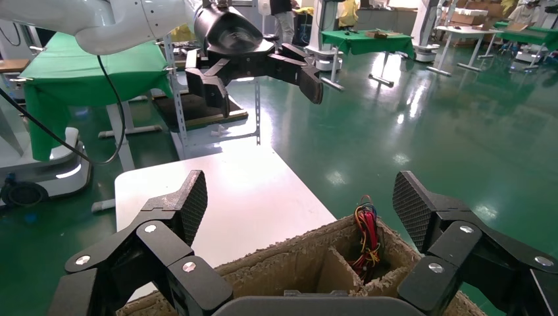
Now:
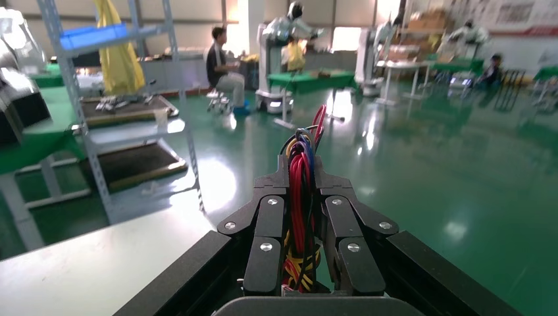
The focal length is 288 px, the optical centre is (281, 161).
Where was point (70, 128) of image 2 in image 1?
[165, 68]
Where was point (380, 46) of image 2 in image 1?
[443, 7]
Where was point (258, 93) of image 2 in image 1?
[307, 48]
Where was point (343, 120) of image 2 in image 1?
[391, 84]
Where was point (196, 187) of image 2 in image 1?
[256, 134]
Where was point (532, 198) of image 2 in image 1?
out of view
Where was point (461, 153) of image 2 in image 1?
[512, 133]
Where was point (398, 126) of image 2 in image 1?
[446, 97]
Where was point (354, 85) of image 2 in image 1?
[410, 49]
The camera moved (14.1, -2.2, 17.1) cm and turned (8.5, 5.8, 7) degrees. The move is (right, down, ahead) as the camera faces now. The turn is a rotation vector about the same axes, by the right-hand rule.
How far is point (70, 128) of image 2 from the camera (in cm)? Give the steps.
In image 1: (165, 68)
Lens distortion: small
Without the rotation = (165, 68) rotated by (-8.5, -5.8, -7) degrees = (126, 127)
Disparity in x = 126 - 70 = 56 px
Pixels from centre = 126 - 281 = -155 px
Depth = (focal length * move right - pixels from centre * move ahead) / disparity = (288 * 14.1 - (-155) * 17.1) / 56 = (4060.8 - (-2650.5)) / 56 = 6711.3 / 56 = 119.8 cm
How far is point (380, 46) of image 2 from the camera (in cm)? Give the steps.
In image 1: (443, 7)
Lens distortion: small
Without the rotation = (443, 7) rotated by (-8.5, -5.8, -7) degrees = (383, 49)
Disparity in x = 383 - 380 = 3 px, too small to triangulate
Depth ~ 584.4 cm
